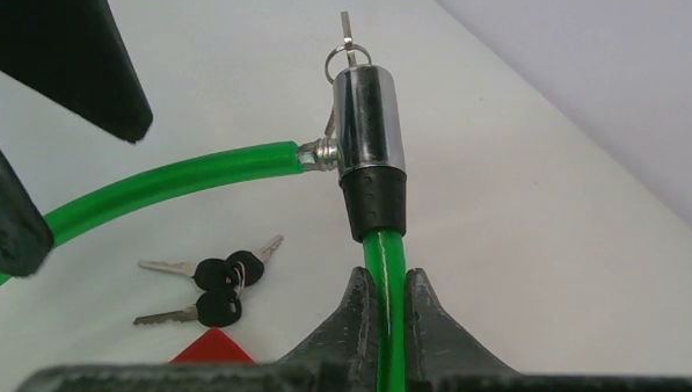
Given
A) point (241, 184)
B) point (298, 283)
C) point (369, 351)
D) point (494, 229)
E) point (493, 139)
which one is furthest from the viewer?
point (493, 139)

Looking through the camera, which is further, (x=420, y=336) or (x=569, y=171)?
(x=569, y=171)

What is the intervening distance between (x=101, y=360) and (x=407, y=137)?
1.049 ft

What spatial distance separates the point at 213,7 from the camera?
21.06 inches

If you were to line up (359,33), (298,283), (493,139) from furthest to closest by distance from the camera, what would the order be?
1. (359,33)
2. (493,139)
3. (298,283)

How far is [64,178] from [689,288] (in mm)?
526

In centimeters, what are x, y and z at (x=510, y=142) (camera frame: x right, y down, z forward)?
(18.1, -5.9, 53.7)

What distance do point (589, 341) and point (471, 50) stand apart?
1.502ft

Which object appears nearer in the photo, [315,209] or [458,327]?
[458,327]

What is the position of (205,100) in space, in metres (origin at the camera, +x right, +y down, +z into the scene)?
(-0.112, -0.077, 0.420)

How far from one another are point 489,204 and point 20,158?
348 mm

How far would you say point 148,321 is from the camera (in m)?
0.267

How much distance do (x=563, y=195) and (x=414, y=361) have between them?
0.463 metres

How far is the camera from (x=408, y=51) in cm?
61.8

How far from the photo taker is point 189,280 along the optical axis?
29.5 centimetres

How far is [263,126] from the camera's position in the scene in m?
0.419

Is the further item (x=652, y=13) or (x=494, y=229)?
(x=652, y=13)

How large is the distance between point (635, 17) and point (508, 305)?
411 millimetres

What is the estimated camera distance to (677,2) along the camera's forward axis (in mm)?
517

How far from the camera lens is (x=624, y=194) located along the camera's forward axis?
21.10 inches

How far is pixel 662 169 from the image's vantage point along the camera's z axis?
55.9cm

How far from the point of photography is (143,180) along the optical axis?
0.185m

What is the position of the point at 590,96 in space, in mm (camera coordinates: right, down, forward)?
(313, -127, 616)
